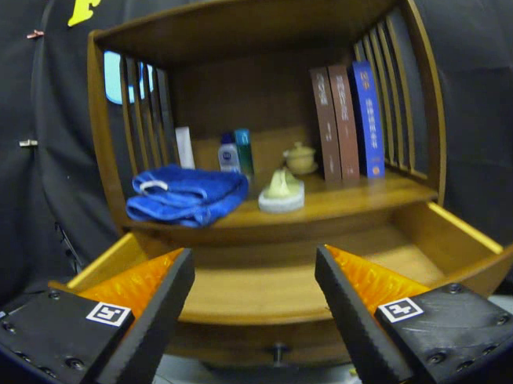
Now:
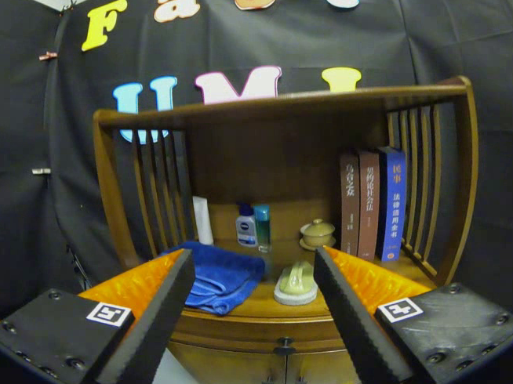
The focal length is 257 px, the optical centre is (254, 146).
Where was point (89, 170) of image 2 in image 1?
[76, 137]
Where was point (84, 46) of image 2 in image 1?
[70, 22]
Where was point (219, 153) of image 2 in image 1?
[199, 90]
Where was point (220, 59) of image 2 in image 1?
hidden
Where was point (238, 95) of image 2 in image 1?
hidden
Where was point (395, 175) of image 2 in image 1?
[364, 82]
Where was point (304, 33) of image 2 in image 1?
out of view
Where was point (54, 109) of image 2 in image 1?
[42, 83]
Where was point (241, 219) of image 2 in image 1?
[223, 149]
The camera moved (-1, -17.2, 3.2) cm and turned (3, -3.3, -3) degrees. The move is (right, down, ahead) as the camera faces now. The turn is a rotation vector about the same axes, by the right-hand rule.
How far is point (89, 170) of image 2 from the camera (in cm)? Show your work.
Match in image 1: (76, 137)
Lens distortion: too large to triangulate
Depth by eye ≈ 108.2 cm
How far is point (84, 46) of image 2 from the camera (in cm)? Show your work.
Match in image 1: (70, 22)
Lens distortion: too large to triangulate
Depth by eye ≈ 105.9 cm
